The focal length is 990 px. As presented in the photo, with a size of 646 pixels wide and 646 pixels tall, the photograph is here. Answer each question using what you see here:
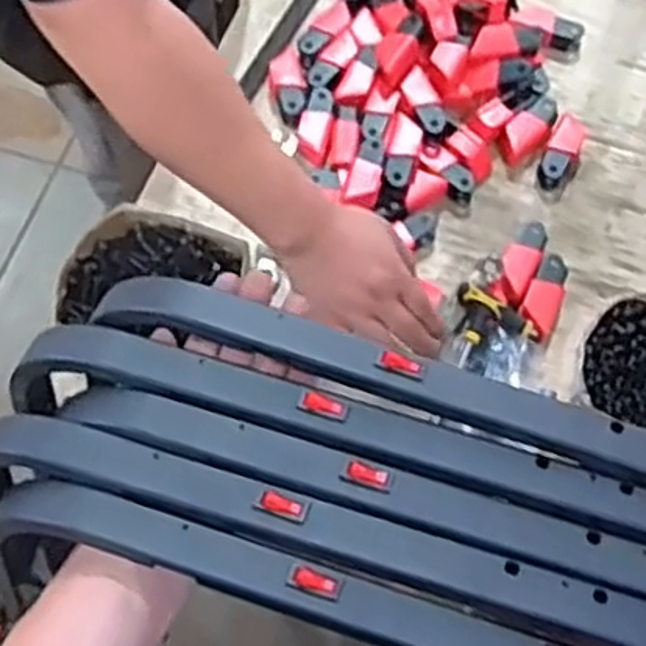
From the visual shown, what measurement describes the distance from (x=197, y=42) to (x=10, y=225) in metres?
1.178

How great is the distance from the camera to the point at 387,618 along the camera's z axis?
53.7 centimetres

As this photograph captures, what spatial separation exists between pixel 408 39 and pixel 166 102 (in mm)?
360

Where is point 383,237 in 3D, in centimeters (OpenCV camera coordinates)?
(5.0, -7.1, 82.2)

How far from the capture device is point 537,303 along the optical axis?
0.927m

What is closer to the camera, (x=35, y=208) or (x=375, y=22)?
(x=375, y=22)

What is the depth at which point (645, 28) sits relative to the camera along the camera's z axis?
3.655 ft

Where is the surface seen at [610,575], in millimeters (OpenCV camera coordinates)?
(157, 138, 531)

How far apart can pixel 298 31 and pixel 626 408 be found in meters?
0.554

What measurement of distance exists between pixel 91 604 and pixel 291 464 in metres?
0.132

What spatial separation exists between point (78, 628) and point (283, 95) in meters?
0.656

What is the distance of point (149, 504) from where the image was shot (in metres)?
0.564

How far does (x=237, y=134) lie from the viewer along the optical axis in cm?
78.3

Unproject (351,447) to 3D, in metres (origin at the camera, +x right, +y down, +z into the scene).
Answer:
(0.017, 0.072, 0.571)

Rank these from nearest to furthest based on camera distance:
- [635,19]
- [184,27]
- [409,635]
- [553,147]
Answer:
[409,635] → [184,27] → [553,147] → [635,19]

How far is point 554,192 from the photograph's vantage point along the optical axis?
1006 millimetres

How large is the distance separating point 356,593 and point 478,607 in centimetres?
6.7

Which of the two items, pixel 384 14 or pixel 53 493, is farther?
pixel 384 14

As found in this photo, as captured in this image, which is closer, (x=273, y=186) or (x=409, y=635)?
(x=409, y=635)

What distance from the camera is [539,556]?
537mm

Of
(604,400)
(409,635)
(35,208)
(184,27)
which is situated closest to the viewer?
(409,635)

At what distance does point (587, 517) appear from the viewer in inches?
21.91

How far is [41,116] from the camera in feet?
6.614
